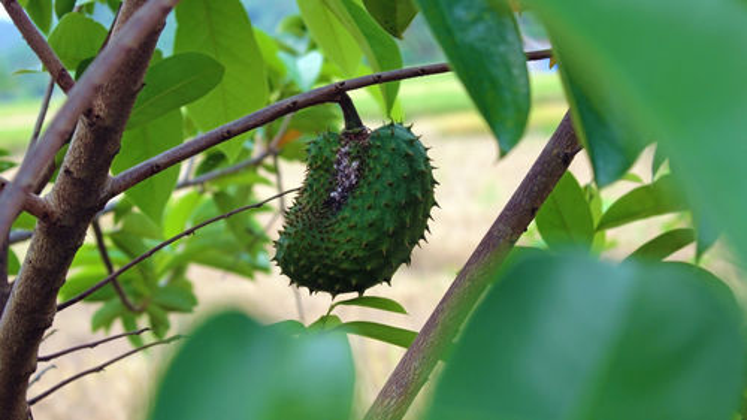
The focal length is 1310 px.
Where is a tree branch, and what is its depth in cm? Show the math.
Position in the image: (272, 115)
Opposite edges: (108, 187), (547, 50)
Size in the image = √((547 - 108)² + (187 - 50)²) = 460 px
Physical size ≈ 36.2 cm
Distance from the camera = focal length × physical size / size in the image = 1310 × 36.2 / 460 = 103.1 cm
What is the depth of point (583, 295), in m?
0.639
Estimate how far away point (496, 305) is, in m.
0.642
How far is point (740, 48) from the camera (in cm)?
62.4
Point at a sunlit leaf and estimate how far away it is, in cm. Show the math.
Position in the image: (147, 150)
Opposite edges: (145, 212), (156, 118)
Size in the image = √((156 - 145)² + (212 - 118)²) = 95 px
Physical size ≈ 9.2 cm
Distance from the camera = focal length × physical size / size in the image = 1310 × 9.2 / 95 = 126.9 cm
